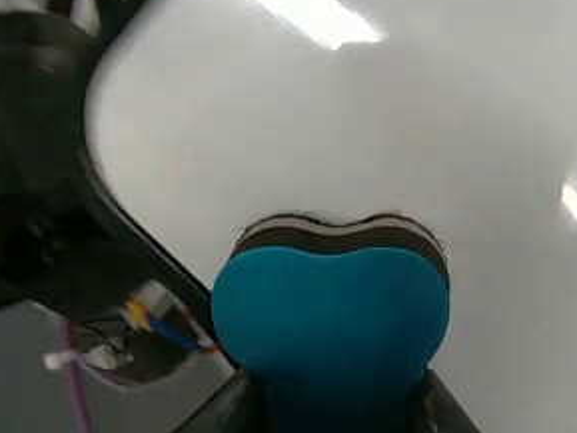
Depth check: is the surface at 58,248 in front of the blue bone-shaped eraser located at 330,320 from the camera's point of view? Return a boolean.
False
